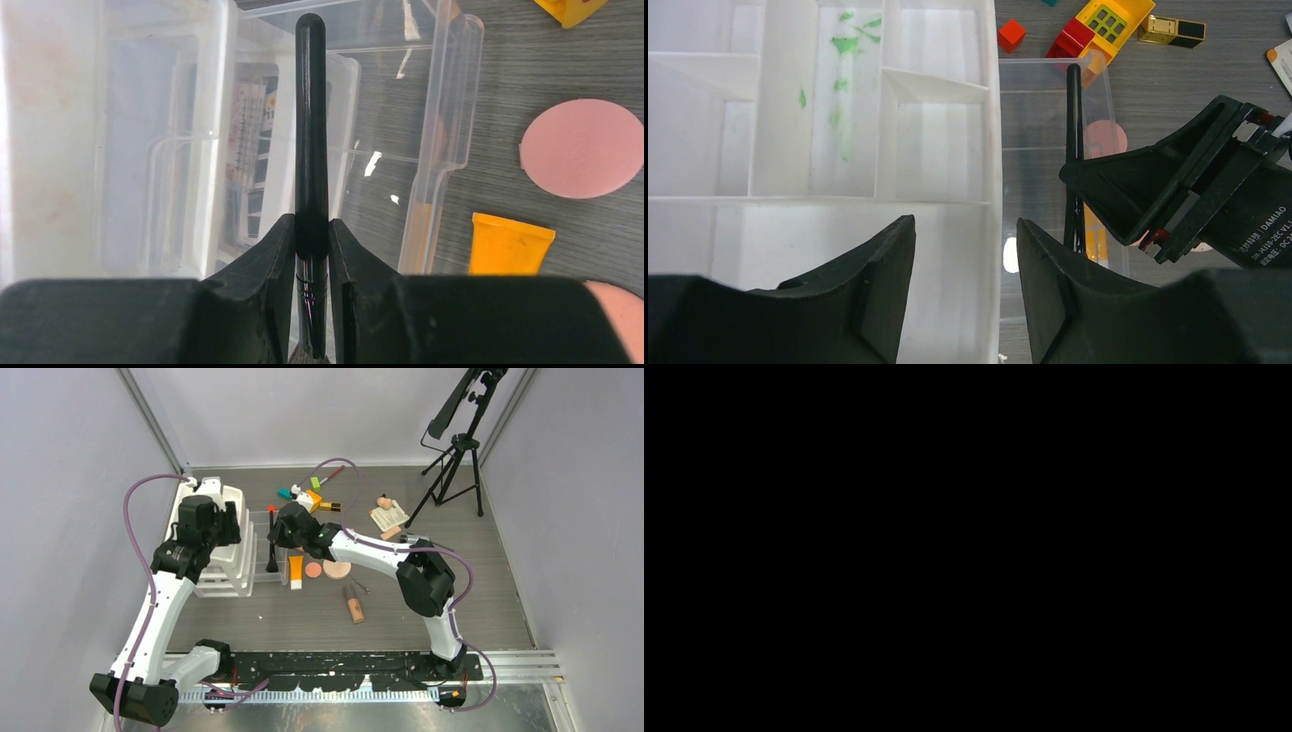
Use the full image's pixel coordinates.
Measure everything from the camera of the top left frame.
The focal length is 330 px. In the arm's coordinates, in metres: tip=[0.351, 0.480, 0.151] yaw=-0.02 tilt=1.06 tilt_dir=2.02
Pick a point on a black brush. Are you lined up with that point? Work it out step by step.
Black brush: pixel (310, 113)
Where the gripper would land, going straight down: (420, 211)
Gap right in the picture: about 0.018 m, after correcting for the viewing angle (in raw pixels, the point is left of the landing spot)
Gap up in the picture: about 0.044 m
Picture right, in the arm's axes = (cos(yaw), sin(yaw)) = (cos(-0.02), sin(-0.02)) = (1.000, -0.020)
Picture up, in the arm's axes = (-sin(yaw), cos(yaw)) = (0.020, 1.000)
Move = gap right * picture right + gap up * picture up = 0.018 * (1.000, -0.020) + 0.044 * (0.020, 1.000) = (0.019, 0.044) m
Target = tip + move = (0.351, 0.480) + (0.019, 0.044) = (0.370, 0.524) m
Length of the move = sqrt(0.019^2 + 0.044^2) = 0.048 m
Lined up (within 0.02 m)? 0.048 >= 0.02, so no
